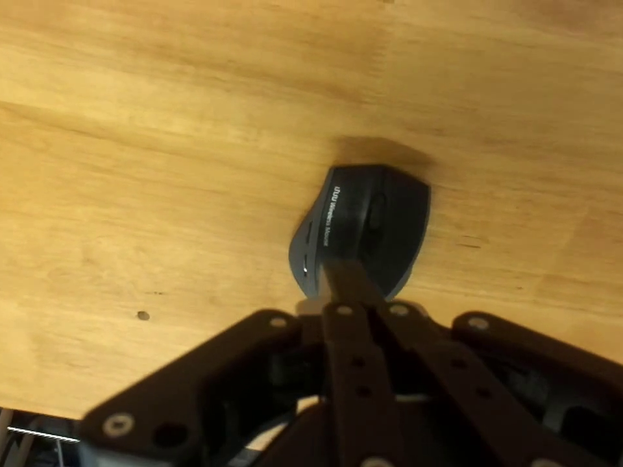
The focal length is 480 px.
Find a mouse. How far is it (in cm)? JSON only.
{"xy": [402, 220], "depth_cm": 22.8}
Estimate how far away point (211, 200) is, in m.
0.267
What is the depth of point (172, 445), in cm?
8.8
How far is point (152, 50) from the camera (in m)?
0.219
